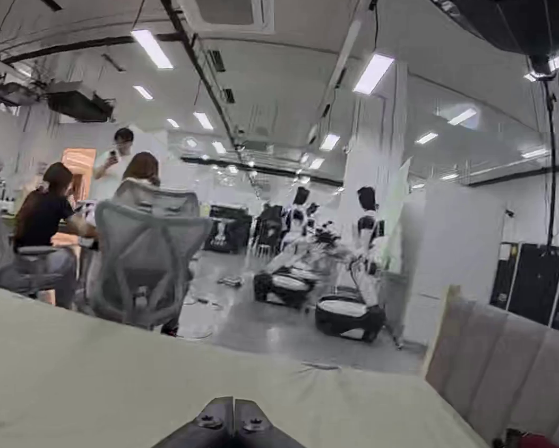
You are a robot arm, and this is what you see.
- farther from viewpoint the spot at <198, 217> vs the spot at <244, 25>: spot at <244, 25>
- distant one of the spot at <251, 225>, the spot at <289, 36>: spot at <251, 225>
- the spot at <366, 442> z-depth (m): 0.57
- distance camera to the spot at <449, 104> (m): 6.45
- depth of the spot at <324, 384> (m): 0.86
